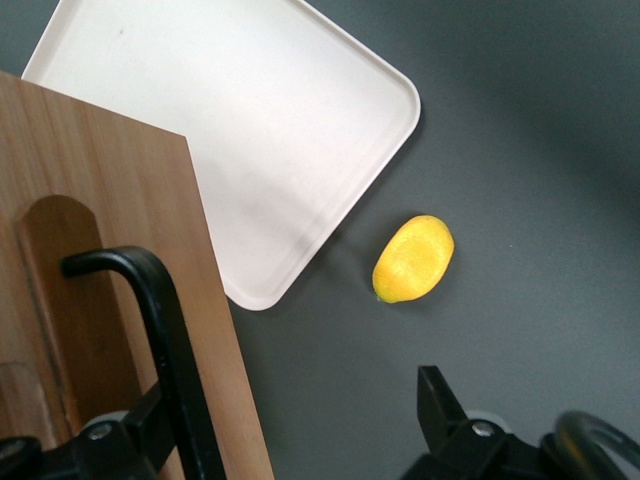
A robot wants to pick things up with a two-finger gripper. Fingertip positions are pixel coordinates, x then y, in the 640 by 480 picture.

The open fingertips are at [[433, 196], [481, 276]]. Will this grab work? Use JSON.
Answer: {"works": false, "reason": "slips"}

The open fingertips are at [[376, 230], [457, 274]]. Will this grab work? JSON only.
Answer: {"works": true}

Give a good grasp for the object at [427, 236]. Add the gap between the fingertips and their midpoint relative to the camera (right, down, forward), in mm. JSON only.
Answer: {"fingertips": [[376, 239], [448, 280]], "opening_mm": 74, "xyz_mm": [79, 18, 351]}

